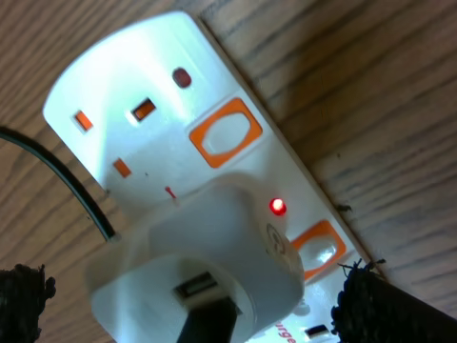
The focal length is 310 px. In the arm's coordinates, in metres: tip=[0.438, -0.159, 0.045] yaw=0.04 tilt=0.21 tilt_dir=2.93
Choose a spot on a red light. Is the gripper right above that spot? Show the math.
Red light: pixel (277, 204)
Going straight down, the gripper lands at: (194, 283)
Gap right in the picture ~ 0.024 m
Gap up in the picture ~ 0.016 m
Picture right, in the arm's axes = (cos(yaw), sin(yaw)) = (cos(0.04), sin(0.04)) = (0.999, 0.040)
Picture up, in the arm's axes = (-sin(yaw), cos(yaw)) = (-0.040, 0.999)
Move = gap right * picture right + gap up * picture up = 0.024 * (0.999, 0.040) + 0.016 * (-0.040, 0.999) = (0.023, 0.017) m
New position = tip + move = (0.438, -0.159) + (0.023, 0.017) = (0.461, -0.142) m
Length of the move = sqrt(0.023**2 + 0.017**2) = 0.029 m
Lined up (within 0.02 m)? 0.029 >= 0.02, so no
